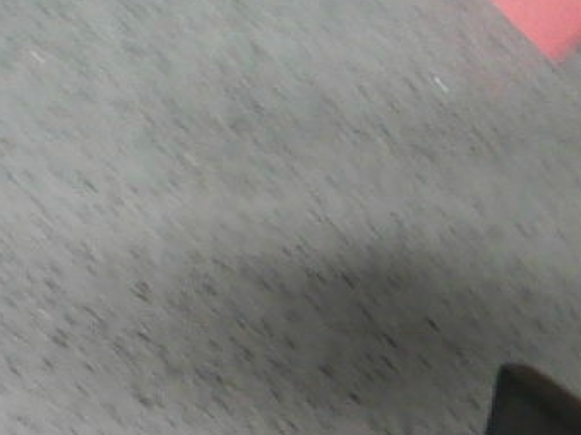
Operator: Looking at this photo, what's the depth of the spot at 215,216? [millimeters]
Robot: 309
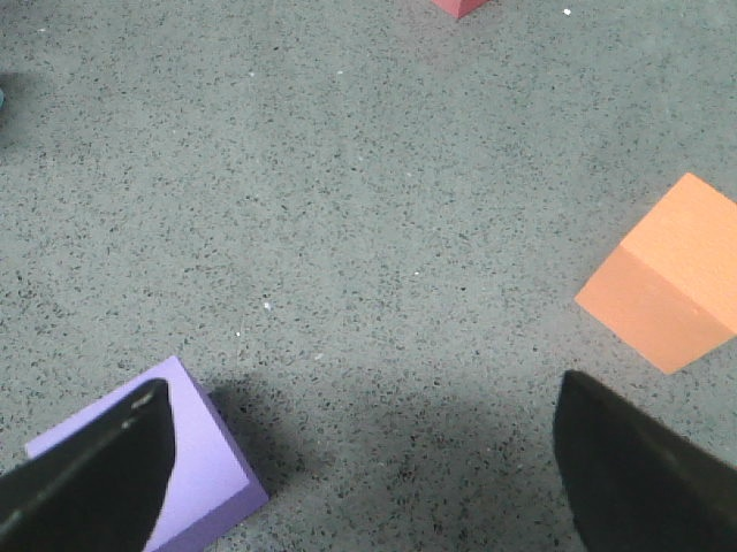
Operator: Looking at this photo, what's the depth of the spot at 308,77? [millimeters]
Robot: 381
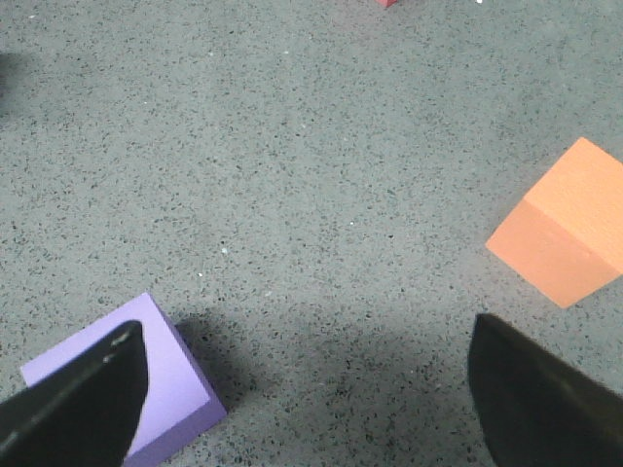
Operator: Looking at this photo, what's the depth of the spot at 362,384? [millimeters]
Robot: 270
